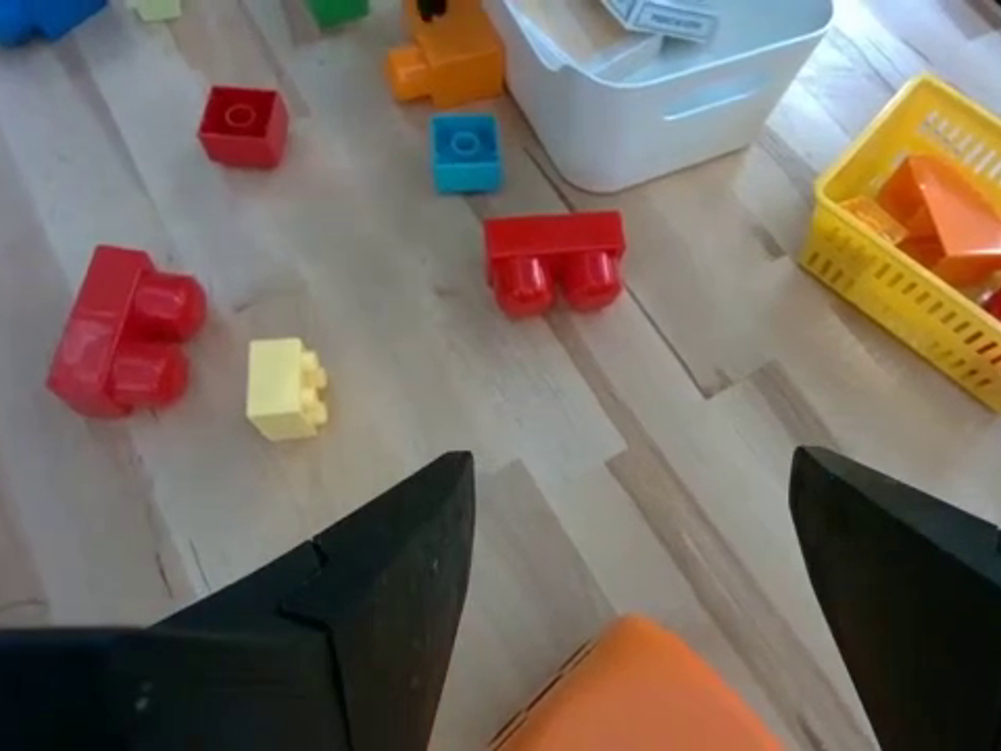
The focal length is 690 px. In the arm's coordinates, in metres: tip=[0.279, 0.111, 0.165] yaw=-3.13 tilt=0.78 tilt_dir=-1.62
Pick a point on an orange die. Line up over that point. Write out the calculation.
Orange die: at (639, 689)
Going straight down, the gripper lands at: (583, 601)
Gap right in the picture ≈ 0.012 m
Gap up in the picture ≈ -0.031 m
Picture right, in the arm's axes = (cos(yaw), sin(yaw)) = (cos(-3.13), sin(-3.13)) = (-1.000, -0.012)
Picture up, in the arm's axes = (-sin(yaw), cos(yaw)) = (0.012, -1.000)
Move = gap right × picture right + gap up × picture up = 0.012 × (-1.000, -0.012) + (-0.031) × (0.012, -1.000) = (-0.012, 0.031) m
Goal = tip + move = (0.279, 0.111) + (-0.012, 0.031) = (0.267, 0.142) m
Distance to move = √((-0.012)² + 0.031²) = 0.033 m
Lined up already (within 0.02 m)? 0.033 ≥ 0.02, so no
